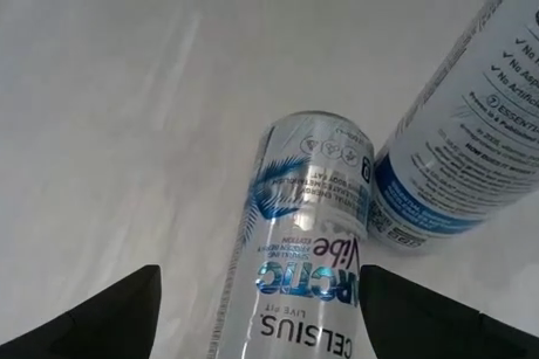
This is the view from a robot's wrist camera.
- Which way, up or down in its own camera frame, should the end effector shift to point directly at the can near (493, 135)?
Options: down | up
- up
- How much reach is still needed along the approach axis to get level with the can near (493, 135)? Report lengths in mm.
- 20 millimetres.
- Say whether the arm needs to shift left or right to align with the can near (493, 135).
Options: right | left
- right
